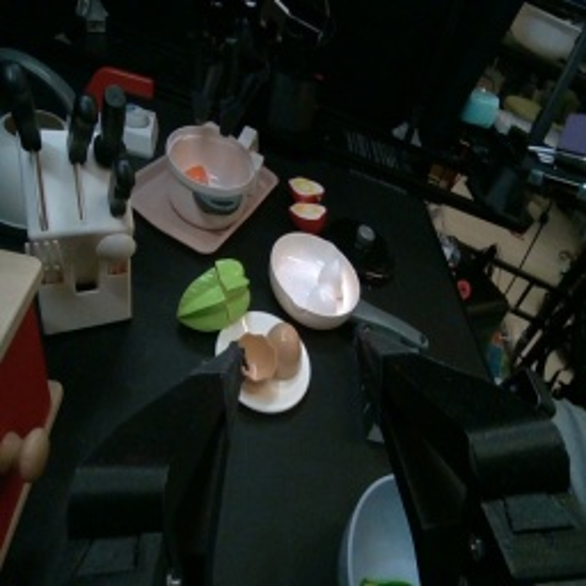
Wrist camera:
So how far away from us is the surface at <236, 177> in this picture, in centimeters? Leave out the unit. 53.0
